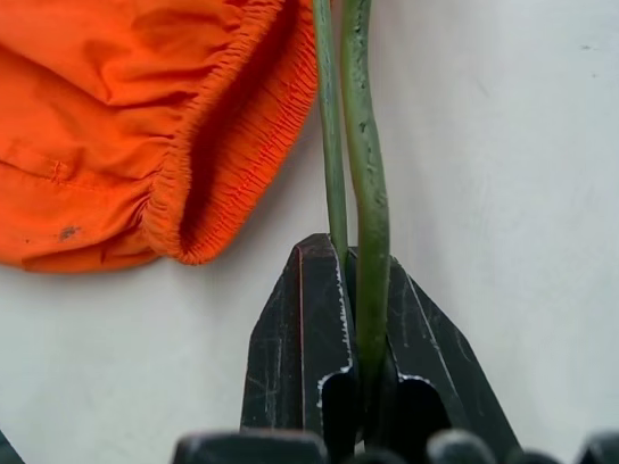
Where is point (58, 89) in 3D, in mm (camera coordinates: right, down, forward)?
(-80, -45, 140)

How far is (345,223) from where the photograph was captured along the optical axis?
0.087 meters

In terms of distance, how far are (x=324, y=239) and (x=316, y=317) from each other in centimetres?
2.2

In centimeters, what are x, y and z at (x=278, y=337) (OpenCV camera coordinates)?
(-0.5, 1.5, 6.6)

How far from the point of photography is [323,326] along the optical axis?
63mm

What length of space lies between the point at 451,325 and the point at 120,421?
0.382 feet

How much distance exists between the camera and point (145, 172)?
0.131 meters

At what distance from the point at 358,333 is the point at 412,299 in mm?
12

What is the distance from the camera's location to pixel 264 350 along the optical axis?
6.5 centimetres

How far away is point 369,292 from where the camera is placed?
0.064 m

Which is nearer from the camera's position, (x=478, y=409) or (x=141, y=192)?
(x=478, y=409)

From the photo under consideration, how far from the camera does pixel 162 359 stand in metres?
0.141

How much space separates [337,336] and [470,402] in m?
0.019

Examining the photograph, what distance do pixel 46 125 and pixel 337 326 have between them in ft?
0.401

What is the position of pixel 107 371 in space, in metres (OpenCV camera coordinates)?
(-0.063, 0.044, 0.141)

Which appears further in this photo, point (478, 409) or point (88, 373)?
point (88, 373)

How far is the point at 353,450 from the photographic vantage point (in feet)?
0.207

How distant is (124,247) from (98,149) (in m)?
0.030

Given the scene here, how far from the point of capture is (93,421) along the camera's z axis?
13.9 centimetres

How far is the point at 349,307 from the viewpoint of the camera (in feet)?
0.223

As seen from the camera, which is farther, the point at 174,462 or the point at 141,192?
the point at 141,192
